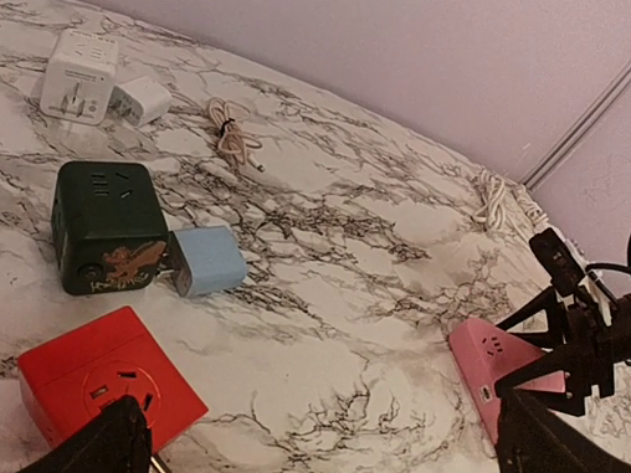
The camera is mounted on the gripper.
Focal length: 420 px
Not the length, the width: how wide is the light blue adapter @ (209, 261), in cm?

4.6 cm wide.

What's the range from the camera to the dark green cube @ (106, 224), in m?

The depth is 0.194 m.

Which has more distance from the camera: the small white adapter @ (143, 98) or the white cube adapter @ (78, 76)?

The small white adapter is more distant.

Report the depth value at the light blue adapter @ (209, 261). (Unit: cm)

About 25.6 cm.

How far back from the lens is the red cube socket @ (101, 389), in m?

Estimated at 0.136 m.

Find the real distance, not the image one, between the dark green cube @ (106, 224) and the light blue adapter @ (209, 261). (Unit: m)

Around 0.077 m.

